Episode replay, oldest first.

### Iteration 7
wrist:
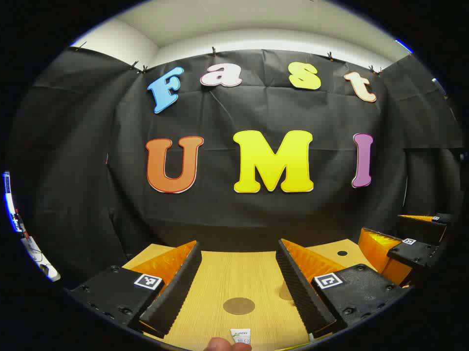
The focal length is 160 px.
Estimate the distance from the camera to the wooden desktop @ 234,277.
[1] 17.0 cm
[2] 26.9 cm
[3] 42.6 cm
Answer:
[3]
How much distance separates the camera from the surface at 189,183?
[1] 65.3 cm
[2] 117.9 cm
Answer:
[1]
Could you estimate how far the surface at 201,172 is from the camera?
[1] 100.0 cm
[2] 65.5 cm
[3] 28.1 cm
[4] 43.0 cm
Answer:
[2]

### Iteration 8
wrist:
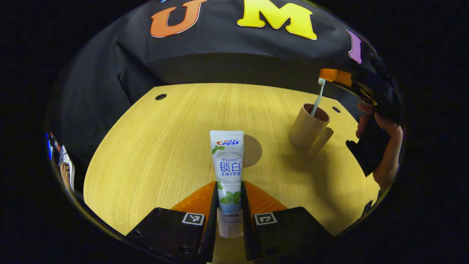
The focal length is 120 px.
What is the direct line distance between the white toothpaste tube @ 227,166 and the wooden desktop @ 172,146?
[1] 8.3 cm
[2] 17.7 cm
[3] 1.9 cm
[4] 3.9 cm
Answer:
[2]
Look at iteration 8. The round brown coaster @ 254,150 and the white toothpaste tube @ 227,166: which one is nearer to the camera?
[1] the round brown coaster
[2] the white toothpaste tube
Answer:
[2]

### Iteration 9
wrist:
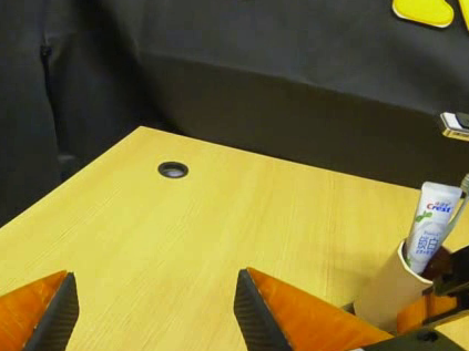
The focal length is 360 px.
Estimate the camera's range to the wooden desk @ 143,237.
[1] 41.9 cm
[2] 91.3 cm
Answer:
[1]
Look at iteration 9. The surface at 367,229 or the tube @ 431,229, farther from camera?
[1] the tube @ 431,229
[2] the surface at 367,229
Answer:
[2]
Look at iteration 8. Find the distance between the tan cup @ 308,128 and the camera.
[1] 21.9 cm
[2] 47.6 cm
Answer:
[1]
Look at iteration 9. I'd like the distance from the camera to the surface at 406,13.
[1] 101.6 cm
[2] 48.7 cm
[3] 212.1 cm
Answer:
[2]
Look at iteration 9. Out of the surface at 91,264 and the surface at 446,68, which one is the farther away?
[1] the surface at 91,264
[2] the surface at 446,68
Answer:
[2]
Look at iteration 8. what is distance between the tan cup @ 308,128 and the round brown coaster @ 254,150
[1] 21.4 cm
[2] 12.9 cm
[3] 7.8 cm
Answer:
[2]
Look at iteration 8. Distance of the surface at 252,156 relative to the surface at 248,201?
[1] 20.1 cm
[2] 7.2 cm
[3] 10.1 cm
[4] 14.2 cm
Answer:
[4]
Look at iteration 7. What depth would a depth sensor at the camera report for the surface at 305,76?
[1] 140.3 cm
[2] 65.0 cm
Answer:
[2]
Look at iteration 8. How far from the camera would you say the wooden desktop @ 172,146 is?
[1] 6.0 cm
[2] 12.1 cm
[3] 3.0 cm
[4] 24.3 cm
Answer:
[4]
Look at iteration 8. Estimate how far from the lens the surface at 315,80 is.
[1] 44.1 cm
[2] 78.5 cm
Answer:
[1]
